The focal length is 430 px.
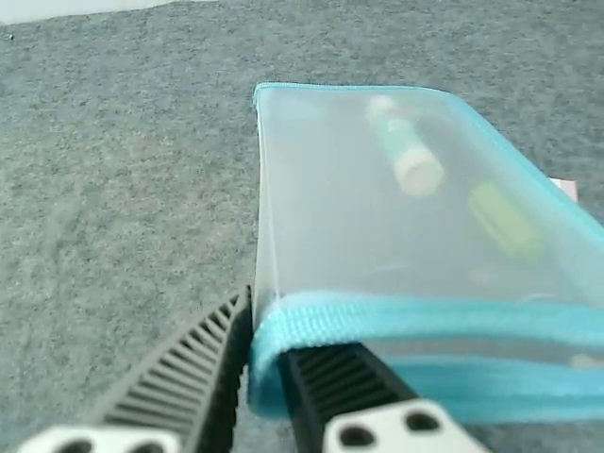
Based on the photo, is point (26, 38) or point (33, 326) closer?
point (33, 326)

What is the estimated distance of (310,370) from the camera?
0.094 metres

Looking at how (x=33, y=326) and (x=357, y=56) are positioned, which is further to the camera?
(x=357, y=56)

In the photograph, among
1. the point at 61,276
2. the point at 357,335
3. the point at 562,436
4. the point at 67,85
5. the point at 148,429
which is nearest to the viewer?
the point at 148,429

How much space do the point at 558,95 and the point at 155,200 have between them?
24.4 centimetres

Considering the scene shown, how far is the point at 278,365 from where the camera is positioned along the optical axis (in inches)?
4.18

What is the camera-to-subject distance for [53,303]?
0.206m

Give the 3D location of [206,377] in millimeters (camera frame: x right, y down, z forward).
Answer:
(-20, 31, 90)

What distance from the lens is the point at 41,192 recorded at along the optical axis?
244 mm

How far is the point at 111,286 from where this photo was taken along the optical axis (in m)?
0.208

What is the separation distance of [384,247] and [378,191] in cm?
3.3

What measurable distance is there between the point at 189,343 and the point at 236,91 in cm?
21.5

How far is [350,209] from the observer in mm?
196

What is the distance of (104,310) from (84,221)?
2.23 inches

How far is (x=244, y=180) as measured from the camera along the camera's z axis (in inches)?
9.26

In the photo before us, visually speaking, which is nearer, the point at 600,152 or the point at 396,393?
the point at 396,393

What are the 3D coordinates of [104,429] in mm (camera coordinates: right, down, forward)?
(-34, 34, 73)

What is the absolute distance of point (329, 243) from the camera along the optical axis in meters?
0.184

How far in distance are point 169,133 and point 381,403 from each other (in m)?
0.222

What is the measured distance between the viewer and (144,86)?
287 millimetres

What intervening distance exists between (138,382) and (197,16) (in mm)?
317

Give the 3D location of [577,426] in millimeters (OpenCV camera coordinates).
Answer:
(103, 73, 157)

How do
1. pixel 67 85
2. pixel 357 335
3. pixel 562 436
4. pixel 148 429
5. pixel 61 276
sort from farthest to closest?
pixel 67 85 → pixel 61 276 → pixel 562 436 → pixel 357 335 → pixel 148 429
